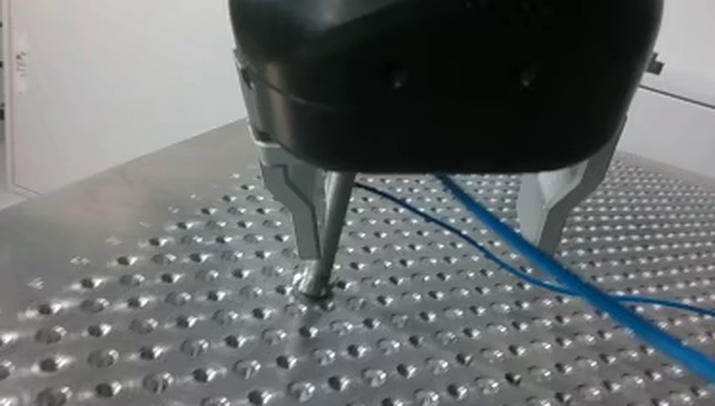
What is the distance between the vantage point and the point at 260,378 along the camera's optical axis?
0.196m

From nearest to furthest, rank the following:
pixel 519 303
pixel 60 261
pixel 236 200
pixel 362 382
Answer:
pixel 362 382, pixel 60 261, pixel 519 303, pixel 236 200

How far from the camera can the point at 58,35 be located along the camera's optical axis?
1.375m

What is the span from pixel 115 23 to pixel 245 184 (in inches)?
45.48

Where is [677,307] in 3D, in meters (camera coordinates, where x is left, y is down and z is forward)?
(-0.177, 0.058, 0.314)

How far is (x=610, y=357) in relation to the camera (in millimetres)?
256

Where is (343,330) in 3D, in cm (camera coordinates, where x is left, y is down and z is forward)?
(0.6, 5.1, 23.2)

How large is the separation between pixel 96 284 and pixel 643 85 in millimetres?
1050

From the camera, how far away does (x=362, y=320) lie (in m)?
0.238

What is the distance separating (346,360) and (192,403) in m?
0.058

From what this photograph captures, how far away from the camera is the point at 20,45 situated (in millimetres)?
1417

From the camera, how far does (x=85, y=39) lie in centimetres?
135.6

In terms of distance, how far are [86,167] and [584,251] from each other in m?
1.388

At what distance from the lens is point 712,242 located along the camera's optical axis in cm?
43.0

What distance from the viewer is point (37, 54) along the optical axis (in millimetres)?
1411

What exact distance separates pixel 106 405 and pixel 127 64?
4.283 ft

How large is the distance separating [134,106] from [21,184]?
444mm

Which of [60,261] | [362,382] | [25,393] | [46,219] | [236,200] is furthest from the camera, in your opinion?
[236,200]

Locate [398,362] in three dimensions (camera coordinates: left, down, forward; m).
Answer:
(-0.016, 0.060, 0.218)

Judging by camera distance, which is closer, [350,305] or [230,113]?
[350,305]

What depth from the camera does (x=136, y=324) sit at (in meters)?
0.207

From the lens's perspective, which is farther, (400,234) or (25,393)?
(400,234)
